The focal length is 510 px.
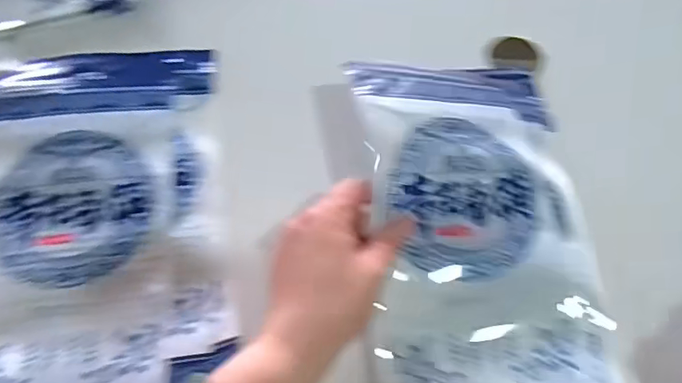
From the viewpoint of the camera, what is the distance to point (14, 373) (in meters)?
0.361

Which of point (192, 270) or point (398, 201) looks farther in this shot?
point (192, 270)

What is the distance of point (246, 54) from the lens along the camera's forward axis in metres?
0.491

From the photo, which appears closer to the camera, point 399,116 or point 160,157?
point 399,116

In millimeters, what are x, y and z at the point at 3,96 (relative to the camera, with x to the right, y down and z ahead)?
(-280, -80, 440)

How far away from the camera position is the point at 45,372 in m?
0.366

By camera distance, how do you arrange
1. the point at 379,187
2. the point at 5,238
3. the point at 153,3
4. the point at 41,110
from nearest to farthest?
1. the point at 379,187
2. the point at 5,238
3. the point at 41,110
4. the point at 153,3

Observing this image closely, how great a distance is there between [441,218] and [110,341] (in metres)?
0.254

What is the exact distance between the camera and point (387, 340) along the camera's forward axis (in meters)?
0.357

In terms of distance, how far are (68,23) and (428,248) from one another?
401 millimetres

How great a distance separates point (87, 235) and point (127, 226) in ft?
0.097

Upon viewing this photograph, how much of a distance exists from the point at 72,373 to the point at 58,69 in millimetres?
268

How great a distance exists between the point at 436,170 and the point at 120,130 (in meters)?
0.264

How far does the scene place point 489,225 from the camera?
1.243 ft

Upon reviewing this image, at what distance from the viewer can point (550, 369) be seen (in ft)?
1.143

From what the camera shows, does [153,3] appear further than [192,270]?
Yes

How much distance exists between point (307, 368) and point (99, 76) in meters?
0.331

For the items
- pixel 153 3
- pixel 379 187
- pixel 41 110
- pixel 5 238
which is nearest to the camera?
pixel 379 187

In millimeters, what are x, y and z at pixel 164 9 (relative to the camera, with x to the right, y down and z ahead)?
(-173, -179, 505)

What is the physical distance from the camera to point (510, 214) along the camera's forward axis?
385 mm

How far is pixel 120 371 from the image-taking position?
36.6 centimetres

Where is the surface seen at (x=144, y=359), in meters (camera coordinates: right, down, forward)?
(-0.137, 0.118, 0.371)

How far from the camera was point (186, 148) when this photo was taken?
1.438 feet
